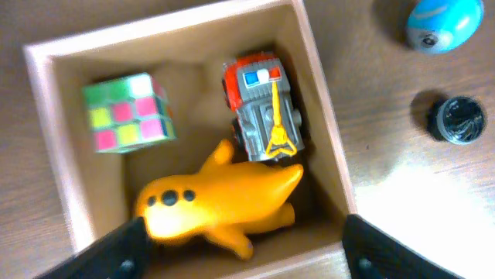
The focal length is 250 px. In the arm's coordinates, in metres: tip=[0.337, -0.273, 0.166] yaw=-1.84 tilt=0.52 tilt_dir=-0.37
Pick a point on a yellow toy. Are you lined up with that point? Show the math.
Yellow toy: at (222, 204)
Going straight down, the gripper lands at: (239, 189)
Error right in the picture ≈ -0.014 m
Error up in the picture ≈ -0.011 m
Picture right, in the arm's axes = (cos(yaw), sin(yaw)) = (cos(-1.84), sin(-1.84)) = (-0.266, -0.964)
Picture up, in the arm's axes = (-sin(yaw), cos(yaw)) = (0.964, -0.266)
Move = error right × picture right + error up × picture up = -0.014 × (-0.266, -0.964) + (-0.011) × (0.964, -0.266) = (-0.007, 0.016) m
Goal = tip + move = (0.337, -0.273) + (-0.007, 0.016) = (0.330, -0.257) m
Length of the move = √((-0.007)² + 0.016²) = 0.017 m
Lined up (within 0.02 m)? 0.017 < 0.02, so yes
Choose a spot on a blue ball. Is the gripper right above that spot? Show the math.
Blue ball: at (444, 22)
Going straight down, the gripper lands at: (239, 189)
Error right in the picture ≈ 0.195 m
Error up in the picture ≈ 0.159 m
Picture right, in the arm's axes = (cos(yaw), sin(yaw)) = (cos(-1.84), sin(-1.84)) = (-0.266, -0.964)
Picture up, in the arm's axes = (-sin(yaw), cos(yaw)) = (0.964, -0.266)
Move = error right × picture right + error up × picture up = 0.195 × (-0.266, -0.964) + 0.159 × (0.964, -0.266) = (0.101, -0.230) m
Goal = tip + move = (0.337, -0.273) + (0.101, -0.230) = (0.438, -0.503) m
Length of the move = √(0.101² + (-0.230)²) = 0.251 m
Lined up (within 0.02 m)? 0.251 ≥ 0.02, so no
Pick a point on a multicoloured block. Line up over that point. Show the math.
Multicoloured block: at (129, 113)
Going straight down, the gripper lands at: (239, 189)
Error right in the picture ≈ -0.093 m
Error up in the picture ≈ 0.062 m
Picture right, in the arm's axes = (cos(yaw), sin(yaw)) = (cos(-1.84), sin(-1.84)) = (-0.266, -0.964)
Picture up, in the arm's axes = (-sin(yaw), cos(yaw)) = (0.964, -0.266)
Move = error right × picture right + error up × picture up = -0.093 × (-0.266, -0.964) + 0.062 × (0.964, -0.266) = (0.085, 0.073) m
Goal = tip + move = (0.337, -0.273) + (0.085, 0.073) = (0.422, -0.200) m
Length of the move = √(0.085² + 0.073²) = 0.112 m
Lined up to begin with (within 0.02 m)? 0.112 ≥ 0.02, so no
